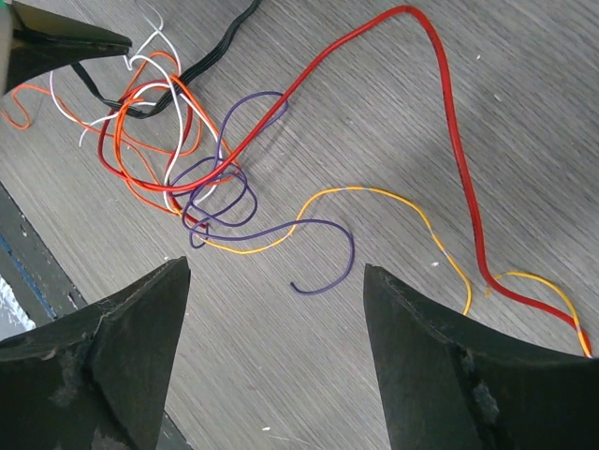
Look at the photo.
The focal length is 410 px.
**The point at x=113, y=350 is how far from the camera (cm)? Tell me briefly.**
It's roughly 8.4 centimeters from the lens.

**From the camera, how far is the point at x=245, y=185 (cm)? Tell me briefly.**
Its depth is about 27.3 centimeters.

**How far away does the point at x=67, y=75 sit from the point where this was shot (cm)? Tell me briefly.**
Depth: 34.0 centimeters.

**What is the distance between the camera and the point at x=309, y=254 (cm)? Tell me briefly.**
Somewhere near 26.8 centimeters.

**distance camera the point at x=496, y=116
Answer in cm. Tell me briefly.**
Depth: 20.2 centimeters.

